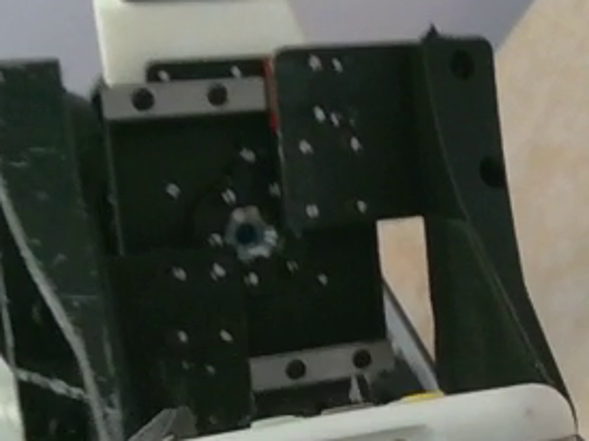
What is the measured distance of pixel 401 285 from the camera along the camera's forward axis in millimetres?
671

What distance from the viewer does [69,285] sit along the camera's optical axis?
0.206 meters

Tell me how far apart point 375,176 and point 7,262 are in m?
0.098

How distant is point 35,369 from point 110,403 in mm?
53

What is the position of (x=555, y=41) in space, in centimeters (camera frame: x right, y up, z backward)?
(18.5, 12.5, -64.8)

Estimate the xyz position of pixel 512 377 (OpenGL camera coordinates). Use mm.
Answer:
(51, -37, -210)

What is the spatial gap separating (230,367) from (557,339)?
1.008 feet

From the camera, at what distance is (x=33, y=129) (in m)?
0.226

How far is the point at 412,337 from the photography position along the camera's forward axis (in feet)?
2.058

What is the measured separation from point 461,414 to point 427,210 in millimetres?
159

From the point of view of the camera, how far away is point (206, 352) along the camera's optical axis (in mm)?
250

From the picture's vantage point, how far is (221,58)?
0.265 meters

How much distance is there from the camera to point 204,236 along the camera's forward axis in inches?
10.19

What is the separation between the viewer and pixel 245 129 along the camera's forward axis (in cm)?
26.2

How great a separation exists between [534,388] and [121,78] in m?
0.183

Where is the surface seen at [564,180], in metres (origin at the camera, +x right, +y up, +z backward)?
(0.169, 0.025, -0.567)

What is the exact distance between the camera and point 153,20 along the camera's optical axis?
0.862 ft

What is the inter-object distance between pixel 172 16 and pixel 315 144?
0.054 m
